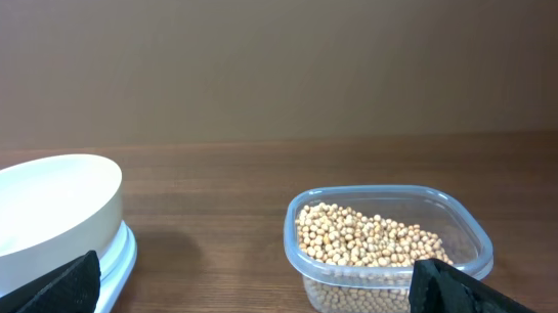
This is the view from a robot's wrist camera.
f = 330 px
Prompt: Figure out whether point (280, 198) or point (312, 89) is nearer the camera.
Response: Point (280, 198).

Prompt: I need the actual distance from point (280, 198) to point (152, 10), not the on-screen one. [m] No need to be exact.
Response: Approx. 0.37 meters.

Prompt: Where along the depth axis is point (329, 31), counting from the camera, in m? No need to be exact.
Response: Approx. 0.54 meters.

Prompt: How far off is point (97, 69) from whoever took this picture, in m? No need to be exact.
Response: Approx. 0.57 meters.

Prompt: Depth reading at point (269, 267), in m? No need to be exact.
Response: Approx. 0.35 meters.

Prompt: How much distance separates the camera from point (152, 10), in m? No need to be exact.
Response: Approx. 0.52 meters.

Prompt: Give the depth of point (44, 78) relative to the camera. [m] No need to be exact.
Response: Approx. 0.58 meters.

